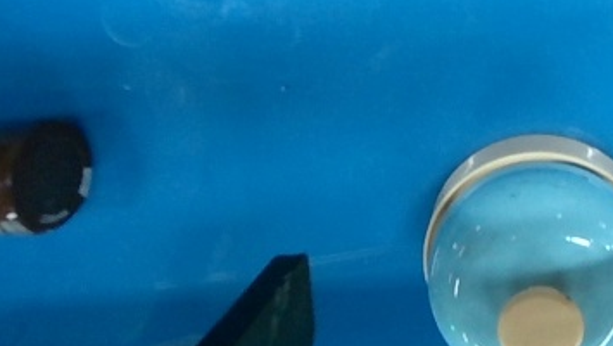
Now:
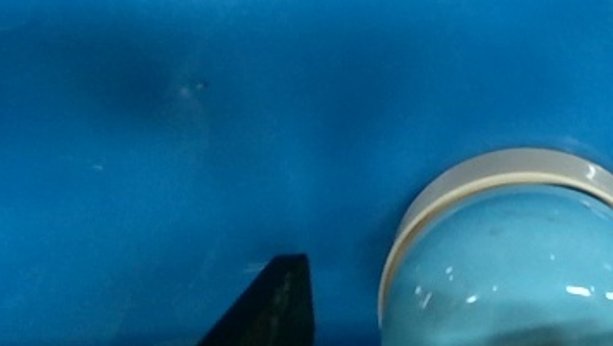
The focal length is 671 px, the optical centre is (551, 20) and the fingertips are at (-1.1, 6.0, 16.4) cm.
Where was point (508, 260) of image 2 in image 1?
[524, 218]
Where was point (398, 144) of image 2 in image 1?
[436, 132]
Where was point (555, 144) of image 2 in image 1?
[560, 131]
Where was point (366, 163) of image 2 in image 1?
[411, 148]
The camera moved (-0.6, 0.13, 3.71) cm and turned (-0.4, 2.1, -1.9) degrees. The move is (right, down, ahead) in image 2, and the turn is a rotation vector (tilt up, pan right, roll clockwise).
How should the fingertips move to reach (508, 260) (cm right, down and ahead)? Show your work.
Match in image 1: (524, 218)
Lens distortion: small
Corrected for the turn = (524, 218) rotated by (0.4, -2.1, 1.9) degrees = (493, 212)
Shift in y = 212 - 260 = -48 px
Pixels from centre = 212 - 20 = 192 px
Depth = (focal length · move down - pixels from centre · move ahead) / shift = (671 · 0.13 - 192 · 3.71) / (-48) = (87.23 - 712.32) / (-48) = -625.09 / (-48) = 13.0 cm
Right of the camera = (x - centre x) · depth / focal length = (508 - 551) · 13.0 / 671 = -0.8 cm
Down from the camera = (y - centre y) · depth / focal length = (260 - 20) · 13.0 / 671 = 4.6 cm
From the fingertips = (right, down, depth) - fingertips = (-0.8, 4.6, 13.0) - (-1.1, 6.0, 16.4) = (0.3, -1.4, -3.4) cm
Between the fingers? maybe
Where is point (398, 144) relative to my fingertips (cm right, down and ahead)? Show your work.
Match in image 1: (436, 132)
Lens distortion: small
Corrected for the turn = (436, 132) rotated by (0.4, -2.1, 1.9) degrees = (407, 124)
Shift in y = 124 - 144 = -20 px
Pixels from centre = 124 - 20 = 104 px
Depth = (focal length · move down - pixels from centre · move ahead) / shift = (671 · 0.13 - 104 · 3.71) / (-20) = (87.23 - 385.84) / (-20) = -298.61 / (-20) = 14.9 cm
Right of the camera = (x - centre x) · depth / focal length = (398 - 551) · 14.9 / 671 = -3.4 cm
Down from the camera = (y - centre y) · depth / focal length = (144 - 20) · 14.9 / 671 = 2.8 cm
From the fingertips = (right, down, depth) - fingertips = (-3.4, 2.8, 14.9) - (-1.1, 6.0, 16.4) = (-2.3, -3.2, -1.5) cm
Between the fingers? no
